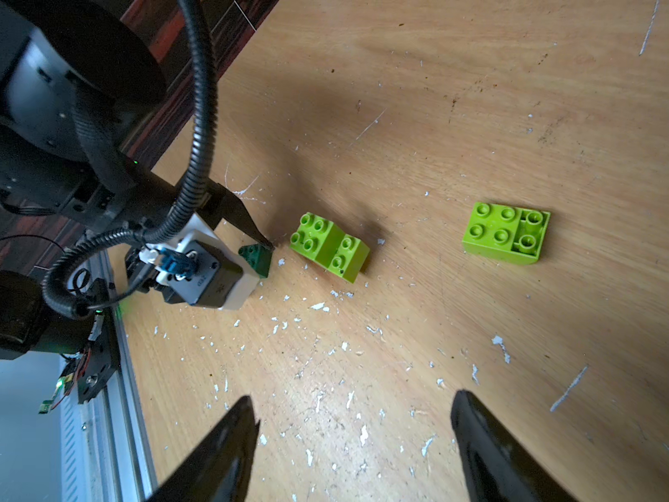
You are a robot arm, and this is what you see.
- Estimate the camera's range to the loose lime green studded brick at x=505, y=237. In cm, please. Just the number.
= 18.3
- Tell me how far it is between the loose lime green studded brick at x=505, y=237 and the spot at pixel x=633, y=26. In cm, please. Just the number.
= 19.9
- What's the difference between how far the spot at pixel x=163, y=474 is and how far the spot at pixel x=333, y=242 is from the camera? In cm, please. Just the number.
= 6.8
- Find the distance between the spot at pixel x=233, y=91 and the camera. In cm, please. Just the number.
= 55.2
- Work out which of the spot at pixel x=450, y=312 and the spot at pixel x=279, y=192 is closer to the camera.
= spot at pixel x=450, y=312
- Tell me whether the spot at pixel x=226, y=474 is closer to the camera than the spot at pixel x=633, y=26.
= Yes
- If you stretched a string from the spot at pixel x=279, y=192 straight to the spot at pixel x=450, y=312, how long would it be? In cm, please. Just the number.
= 24.7
